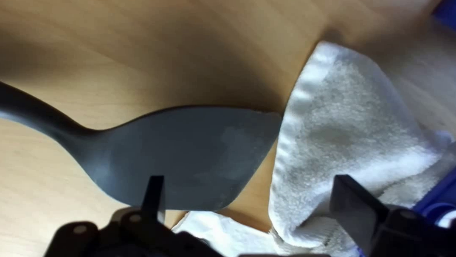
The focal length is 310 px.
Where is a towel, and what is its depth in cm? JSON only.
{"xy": [352, 134], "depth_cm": 17.9}
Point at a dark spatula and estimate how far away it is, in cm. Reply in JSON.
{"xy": [199, 144], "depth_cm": 19.1}
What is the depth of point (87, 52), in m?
0.18
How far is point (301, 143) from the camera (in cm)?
19.5
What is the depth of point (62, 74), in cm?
18.3
